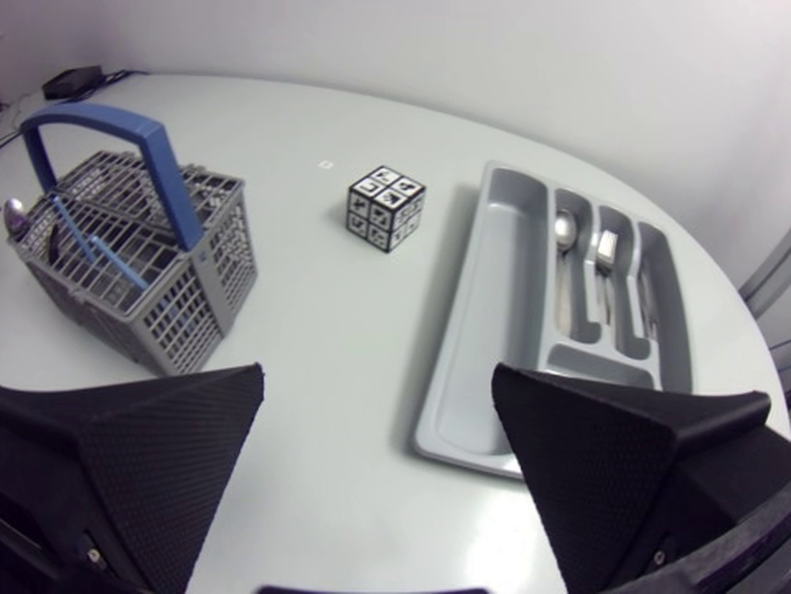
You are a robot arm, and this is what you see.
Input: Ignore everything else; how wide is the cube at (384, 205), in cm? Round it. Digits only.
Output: 9
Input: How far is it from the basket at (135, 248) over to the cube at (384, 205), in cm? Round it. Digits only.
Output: 23
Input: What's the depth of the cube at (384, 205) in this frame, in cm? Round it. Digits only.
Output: 37
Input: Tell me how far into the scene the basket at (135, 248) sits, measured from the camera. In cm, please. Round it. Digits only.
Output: 24
